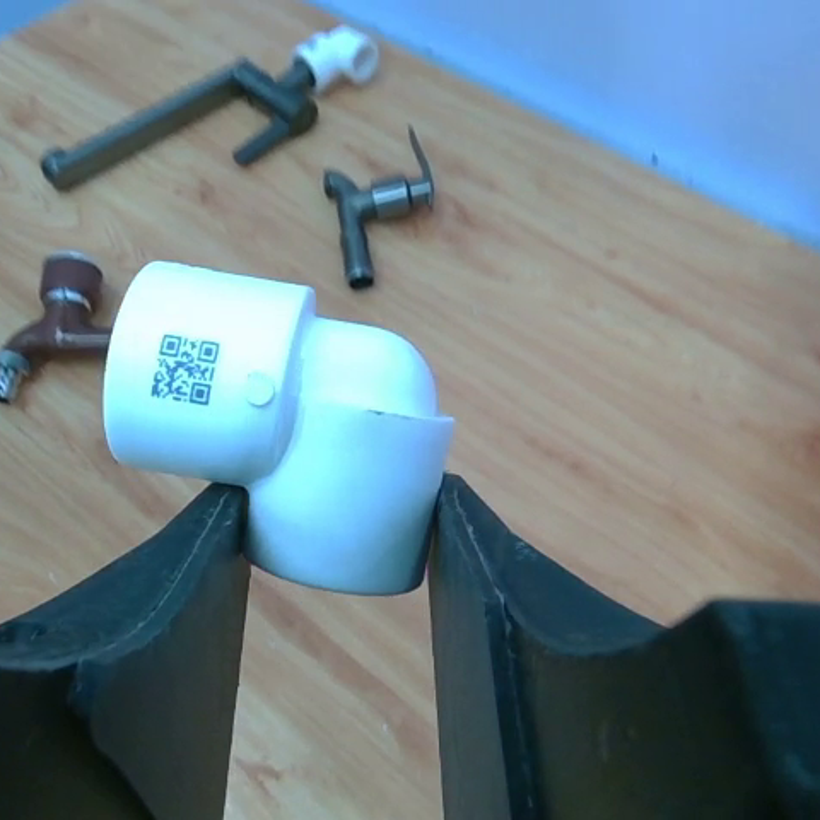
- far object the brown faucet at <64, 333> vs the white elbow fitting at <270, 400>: The brown faucet
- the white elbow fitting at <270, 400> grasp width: 5.7 cm
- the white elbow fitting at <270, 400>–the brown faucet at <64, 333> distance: 38.1 cm
